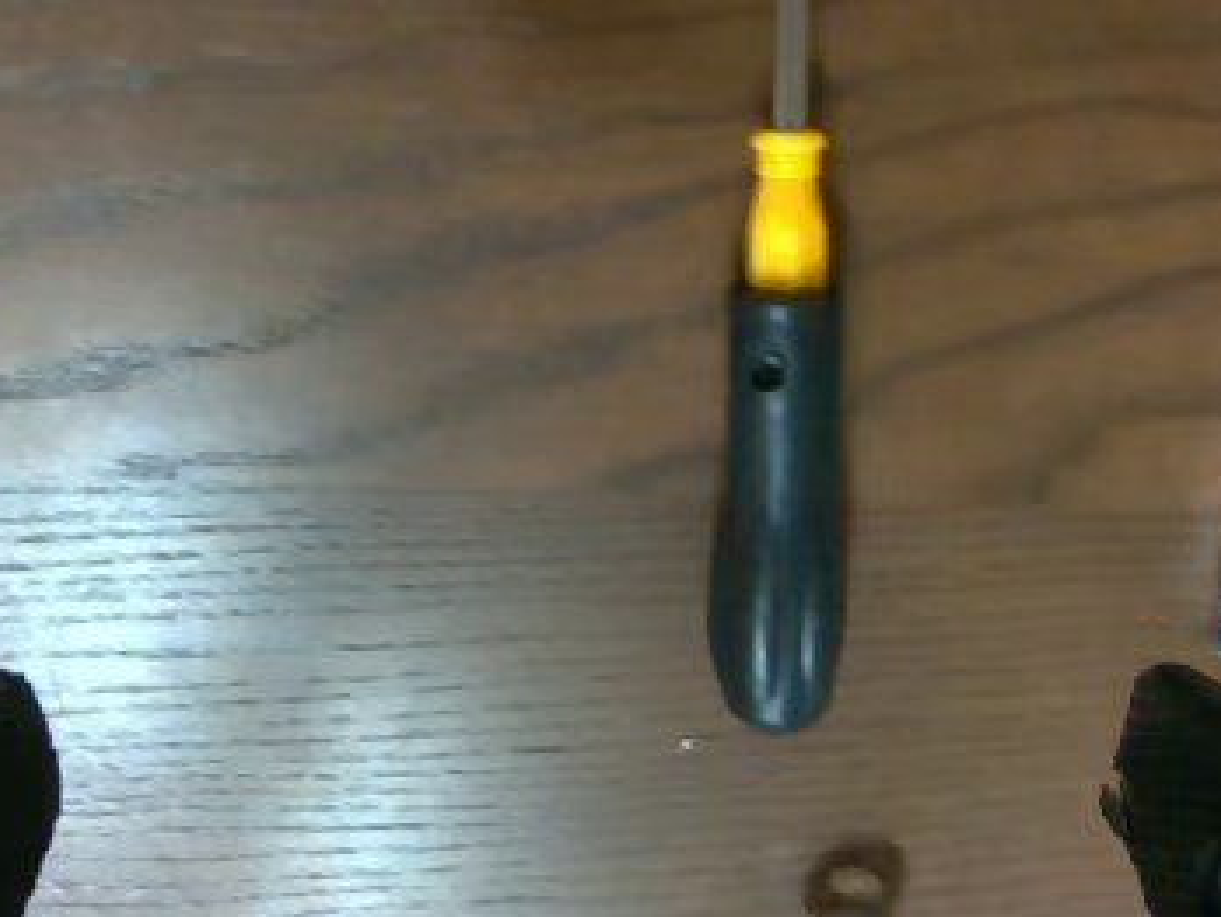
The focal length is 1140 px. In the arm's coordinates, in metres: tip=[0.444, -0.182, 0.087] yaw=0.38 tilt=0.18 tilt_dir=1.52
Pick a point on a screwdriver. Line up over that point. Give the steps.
Screwdriver: pixel (778, 530)
Going straight down, the gripper lands at: (522, 401)
Offset right in the picture: about 0.039 m
Offset up in the picture: about -0.016 m
Picture right, in the arm's axes = (cos(yaw), sin(yaw)) = (cos(0.38), sin(0.38)) = (0.929, 0.371)
Picture up, in the arm's axes = (-sin(yaw), cos(yaw)) = (-0.371, 0.929)
Move = offset right * picture right + offset up * picture up = 0.039 * (0.929, 0.371) + (-0.016) * (-0.371, 0.929) = (0.042, 0.000) m
Goal = tip + move = (0.444, -0.182) + (0.042, 0.000) = (0.486, -0.182) m
Distance to move = sqrt(0.042^2 + 0.000^2) = 0.042 m
Lined up before the move (within 0.02 m)? 0.042 >= 0.02, so no
